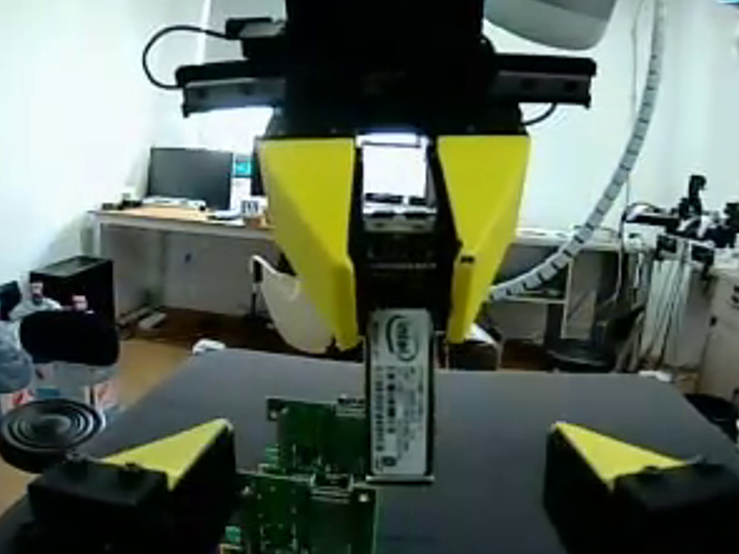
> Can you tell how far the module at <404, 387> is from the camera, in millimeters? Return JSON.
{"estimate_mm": 98}
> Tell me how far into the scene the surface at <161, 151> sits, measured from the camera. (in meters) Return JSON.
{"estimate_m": 3.129}
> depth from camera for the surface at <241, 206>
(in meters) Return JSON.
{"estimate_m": 2.976}
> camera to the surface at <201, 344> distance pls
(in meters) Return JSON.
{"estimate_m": 0.757}
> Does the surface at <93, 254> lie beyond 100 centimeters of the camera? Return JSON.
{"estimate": true}
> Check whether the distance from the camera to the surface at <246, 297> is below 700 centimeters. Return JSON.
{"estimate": true}
